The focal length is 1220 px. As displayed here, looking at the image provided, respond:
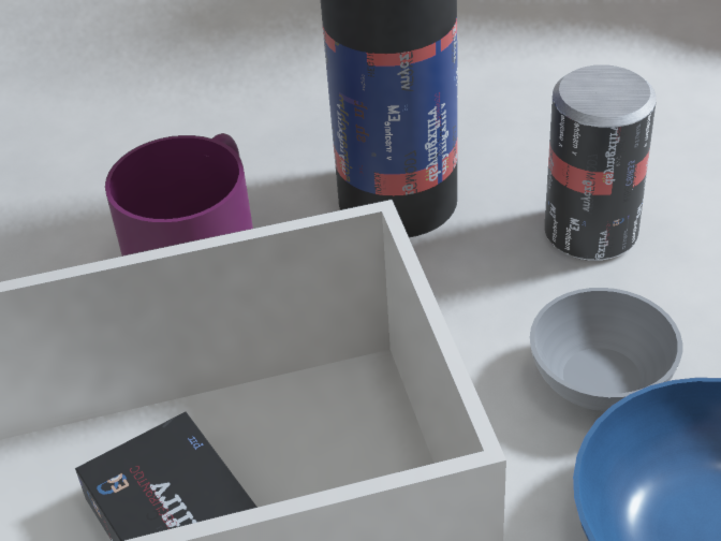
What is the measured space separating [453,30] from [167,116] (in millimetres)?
303

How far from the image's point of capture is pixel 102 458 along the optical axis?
69.7 centimetres

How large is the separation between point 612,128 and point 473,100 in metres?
0.242

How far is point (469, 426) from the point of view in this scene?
598 mm

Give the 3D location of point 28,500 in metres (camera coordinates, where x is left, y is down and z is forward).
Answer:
(0.194, 0.134, 0.717)

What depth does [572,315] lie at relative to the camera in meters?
0.774

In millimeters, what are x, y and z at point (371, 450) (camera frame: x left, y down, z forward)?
(-7, 107, 729)

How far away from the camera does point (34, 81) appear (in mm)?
1043

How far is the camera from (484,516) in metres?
0.598

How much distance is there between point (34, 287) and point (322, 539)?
0.226m

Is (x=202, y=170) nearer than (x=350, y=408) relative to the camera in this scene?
No

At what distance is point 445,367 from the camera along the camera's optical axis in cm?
62.3

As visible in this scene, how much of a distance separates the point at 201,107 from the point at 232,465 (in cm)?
37.4

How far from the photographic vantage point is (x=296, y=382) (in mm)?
772

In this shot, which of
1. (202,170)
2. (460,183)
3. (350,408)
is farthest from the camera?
(460,183)

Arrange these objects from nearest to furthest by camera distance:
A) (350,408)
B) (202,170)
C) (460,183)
(350,408), (202,170), (460,183)

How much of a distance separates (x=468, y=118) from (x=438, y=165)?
14.4 cm

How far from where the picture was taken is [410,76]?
30.61 inches

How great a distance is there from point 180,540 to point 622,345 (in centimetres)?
34.1

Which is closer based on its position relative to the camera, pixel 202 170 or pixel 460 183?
pixel 202 170

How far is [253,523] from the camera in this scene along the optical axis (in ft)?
1.818

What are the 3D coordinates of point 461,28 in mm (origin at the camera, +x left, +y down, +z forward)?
(-89, -212, 1066)
